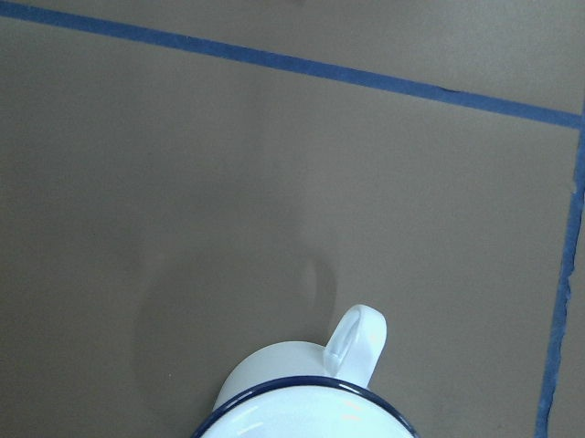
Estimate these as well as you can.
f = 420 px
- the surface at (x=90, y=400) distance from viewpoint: 26.1 cm.
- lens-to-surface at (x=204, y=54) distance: 27.5 cm.
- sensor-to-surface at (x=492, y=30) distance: 28.2 cm.
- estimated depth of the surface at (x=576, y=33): 28.4 cm.
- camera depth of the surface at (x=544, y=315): 27.5 cm.
